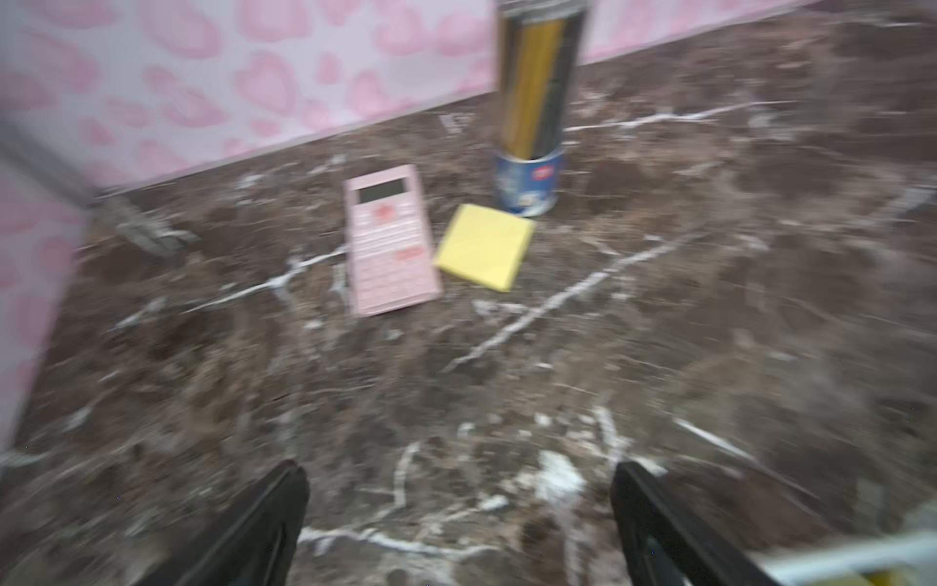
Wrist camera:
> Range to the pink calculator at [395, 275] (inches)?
About 12.3 inches from the camera.
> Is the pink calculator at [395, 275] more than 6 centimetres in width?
Yes.
